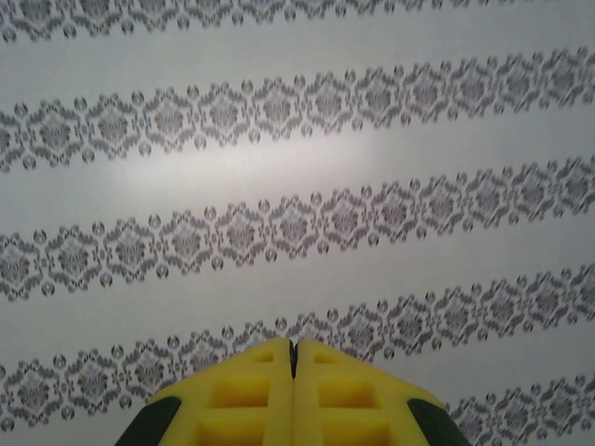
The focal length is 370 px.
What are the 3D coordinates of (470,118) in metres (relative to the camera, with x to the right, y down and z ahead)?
(0.215, -0.129, 0.435)

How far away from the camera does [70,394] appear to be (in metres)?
0.39

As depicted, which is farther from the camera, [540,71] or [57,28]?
[540,71]

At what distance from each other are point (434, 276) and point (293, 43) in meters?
0.32

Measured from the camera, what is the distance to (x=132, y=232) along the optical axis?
393 millimetres

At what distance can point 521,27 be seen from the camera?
0.44m

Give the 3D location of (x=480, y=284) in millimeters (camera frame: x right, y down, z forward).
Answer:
(227, 70, 436)

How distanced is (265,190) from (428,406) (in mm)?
358

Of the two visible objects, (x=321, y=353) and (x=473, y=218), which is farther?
(x=473, y=218)

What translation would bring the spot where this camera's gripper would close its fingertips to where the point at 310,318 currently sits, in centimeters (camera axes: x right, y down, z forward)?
(2.0, 7.0, 32.1)

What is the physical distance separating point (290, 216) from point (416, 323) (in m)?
0.20

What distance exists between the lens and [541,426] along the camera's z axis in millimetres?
445

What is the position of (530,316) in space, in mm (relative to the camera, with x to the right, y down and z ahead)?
(293, 110, 443)

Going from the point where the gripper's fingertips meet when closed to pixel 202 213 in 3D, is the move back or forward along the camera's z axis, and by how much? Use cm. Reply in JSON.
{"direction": "forward", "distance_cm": 30.8}

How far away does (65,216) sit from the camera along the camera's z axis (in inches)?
15.17

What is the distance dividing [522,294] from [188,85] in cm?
46.2

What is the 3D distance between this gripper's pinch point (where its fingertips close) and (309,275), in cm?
32.2

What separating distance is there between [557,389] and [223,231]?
45.1cm

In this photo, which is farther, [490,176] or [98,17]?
[490,176]

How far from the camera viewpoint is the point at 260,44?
0.41 meters

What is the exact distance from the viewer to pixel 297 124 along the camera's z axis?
41.4 centimetres

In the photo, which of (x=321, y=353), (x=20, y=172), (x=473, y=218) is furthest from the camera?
(x=473, y=218)

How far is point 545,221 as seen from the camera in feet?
1.46

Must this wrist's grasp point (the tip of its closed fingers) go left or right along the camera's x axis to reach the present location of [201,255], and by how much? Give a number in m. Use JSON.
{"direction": "left", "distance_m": 0.100}

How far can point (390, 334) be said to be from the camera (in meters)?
0.42

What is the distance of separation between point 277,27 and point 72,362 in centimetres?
43.1

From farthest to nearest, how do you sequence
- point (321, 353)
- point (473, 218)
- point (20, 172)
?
1. point (473, 218)
2. point (20, 172)
3. point (321, 353)
